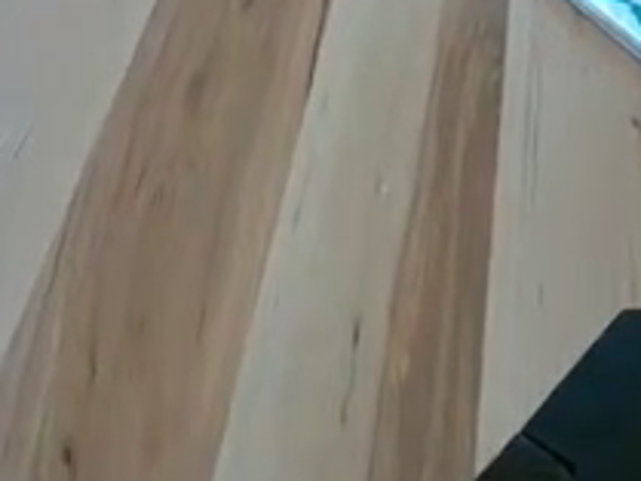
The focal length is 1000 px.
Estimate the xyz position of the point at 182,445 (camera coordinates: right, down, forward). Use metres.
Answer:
(-0.023, 0.036, 0.186)

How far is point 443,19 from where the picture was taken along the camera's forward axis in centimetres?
24.4

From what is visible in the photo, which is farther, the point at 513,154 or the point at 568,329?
the point at 513,154

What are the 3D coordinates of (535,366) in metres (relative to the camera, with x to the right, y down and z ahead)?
(0.039, 0.023, 0.182)

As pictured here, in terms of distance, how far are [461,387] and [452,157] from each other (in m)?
0.056

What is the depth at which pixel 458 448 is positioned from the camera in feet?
0.573

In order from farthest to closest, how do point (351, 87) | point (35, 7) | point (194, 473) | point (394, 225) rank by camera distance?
point (35, 7) > point (351, 87) > point (394, 225) > point (194, 473)

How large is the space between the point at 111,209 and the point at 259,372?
5.3 centimetres

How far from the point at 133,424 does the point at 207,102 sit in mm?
80

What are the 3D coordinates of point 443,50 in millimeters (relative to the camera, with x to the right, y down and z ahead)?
(29, -45, 237)

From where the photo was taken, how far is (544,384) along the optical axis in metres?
0.179

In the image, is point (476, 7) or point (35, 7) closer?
point (476, 7)

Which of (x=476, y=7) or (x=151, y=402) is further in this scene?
(x=476, y=7)

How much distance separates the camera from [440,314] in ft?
0.631

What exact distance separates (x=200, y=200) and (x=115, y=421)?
0.050 meters

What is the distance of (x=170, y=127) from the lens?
0.774ft

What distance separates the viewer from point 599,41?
0.230m

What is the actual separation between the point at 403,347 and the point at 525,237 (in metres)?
0.034

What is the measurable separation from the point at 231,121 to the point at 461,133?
0.052 m

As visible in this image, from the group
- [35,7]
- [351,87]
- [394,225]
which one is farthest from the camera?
[35,7]

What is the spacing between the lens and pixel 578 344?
0.182 meters

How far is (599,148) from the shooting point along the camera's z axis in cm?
20.9

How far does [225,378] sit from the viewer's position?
19.3 cm
